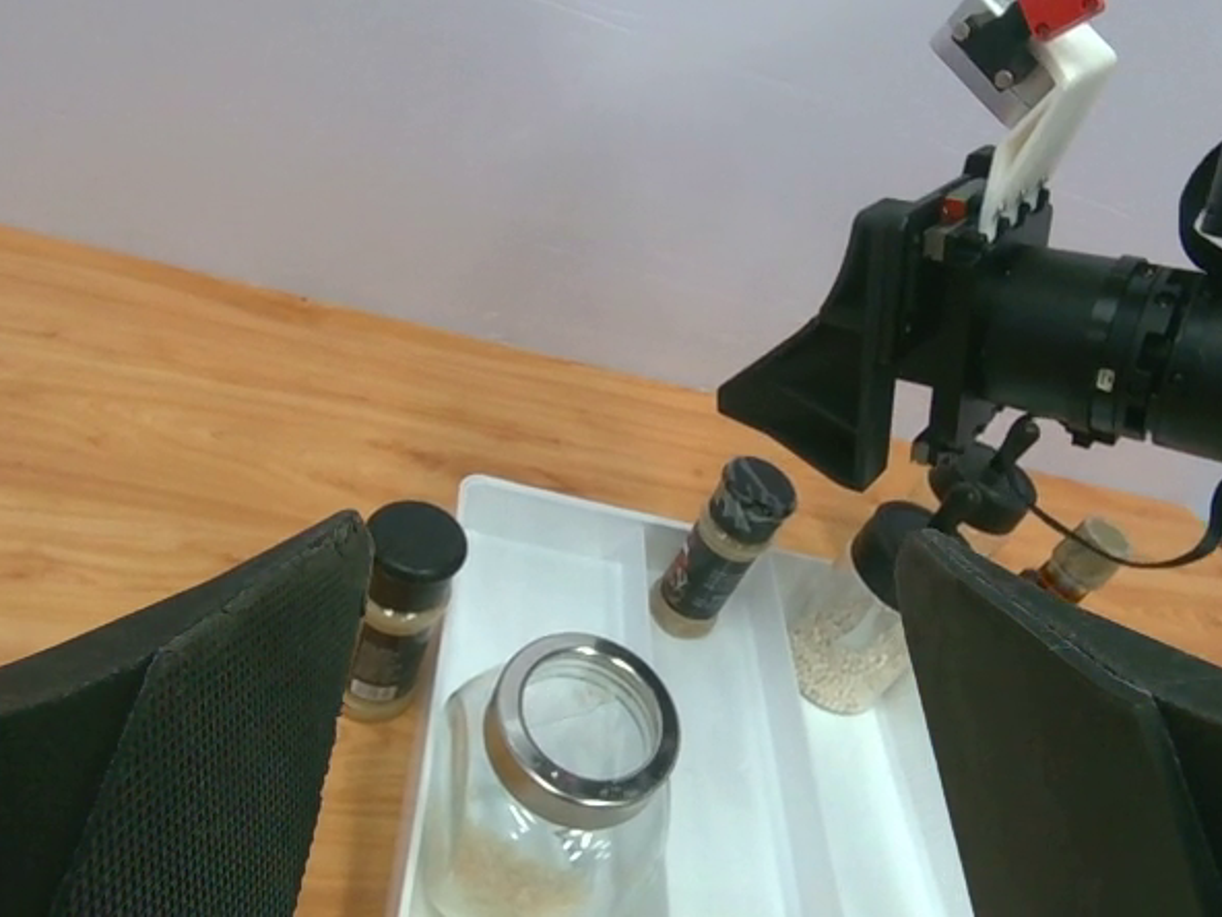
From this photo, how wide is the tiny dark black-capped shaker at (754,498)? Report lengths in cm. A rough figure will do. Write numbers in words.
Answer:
Three centimetres
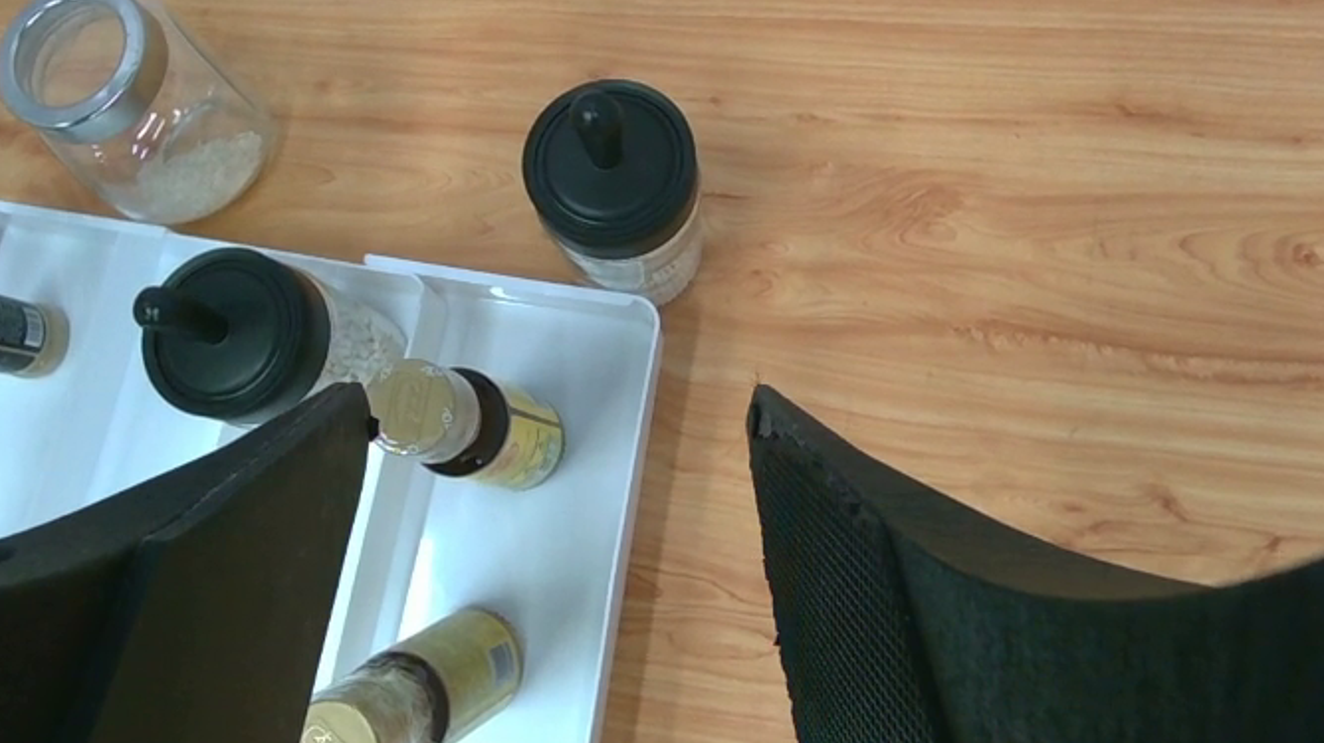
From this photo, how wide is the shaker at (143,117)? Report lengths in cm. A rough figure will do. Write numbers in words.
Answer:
Eight centimetres
